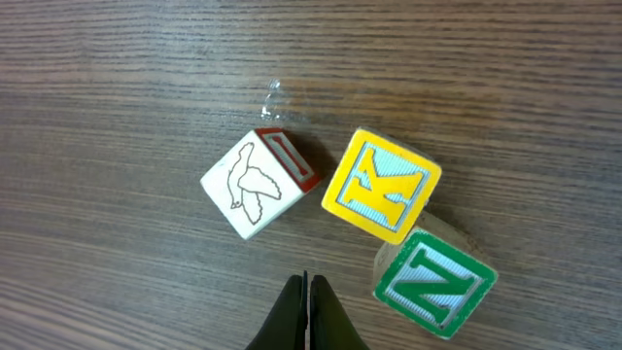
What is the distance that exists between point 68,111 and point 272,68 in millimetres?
118

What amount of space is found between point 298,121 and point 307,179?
29 millimetres

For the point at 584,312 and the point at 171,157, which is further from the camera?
the point at 171,157

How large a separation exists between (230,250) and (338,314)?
98 mm

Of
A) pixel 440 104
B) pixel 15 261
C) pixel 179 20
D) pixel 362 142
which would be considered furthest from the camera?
pixel 15 261

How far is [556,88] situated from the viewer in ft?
0.360

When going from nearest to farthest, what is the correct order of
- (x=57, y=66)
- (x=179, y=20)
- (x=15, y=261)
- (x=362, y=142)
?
(x=362, y=142) < (x=179, y=20) < (x=57, y=66) < (x=15, y=261)

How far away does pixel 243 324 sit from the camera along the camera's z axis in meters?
0.160

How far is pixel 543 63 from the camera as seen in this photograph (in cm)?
11.0

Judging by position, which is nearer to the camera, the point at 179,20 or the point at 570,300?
the point at 570,300

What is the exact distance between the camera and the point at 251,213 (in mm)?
115

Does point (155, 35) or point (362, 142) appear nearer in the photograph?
point (362, 142)

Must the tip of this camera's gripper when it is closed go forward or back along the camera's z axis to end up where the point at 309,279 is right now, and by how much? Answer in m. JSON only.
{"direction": "forward", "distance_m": 0.051}

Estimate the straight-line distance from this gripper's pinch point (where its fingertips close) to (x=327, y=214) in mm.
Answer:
48

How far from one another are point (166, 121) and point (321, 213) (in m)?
0.087

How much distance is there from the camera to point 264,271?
15.2 cm

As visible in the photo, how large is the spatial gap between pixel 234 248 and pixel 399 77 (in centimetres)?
10.8

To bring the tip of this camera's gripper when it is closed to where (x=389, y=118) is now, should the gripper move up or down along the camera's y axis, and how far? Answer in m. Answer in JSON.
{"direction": "up", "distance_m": 0.057}

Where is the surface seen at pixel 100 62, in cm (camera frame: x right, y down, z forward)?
(-10.5, -5.6, 15.7)

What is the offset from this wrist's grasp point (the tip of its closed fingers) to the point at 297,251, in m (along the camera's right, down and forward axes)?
(-0.004, 0.001, 0.051)

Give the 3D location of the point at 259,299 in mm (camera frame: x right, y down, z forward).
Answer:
(-24, 62, 155)

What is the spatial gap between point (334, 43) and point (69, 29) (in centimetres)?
13.8

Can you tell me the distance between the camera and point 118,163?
6.47 inches

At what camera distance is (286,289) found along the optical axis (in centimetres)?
8.3

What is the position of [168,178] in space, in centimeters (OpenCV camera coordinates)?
(-7.0, 0.2, 15.8)

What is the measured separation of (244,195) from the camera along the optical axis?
11.5 cm

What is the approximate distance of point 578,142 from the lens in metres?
0.111
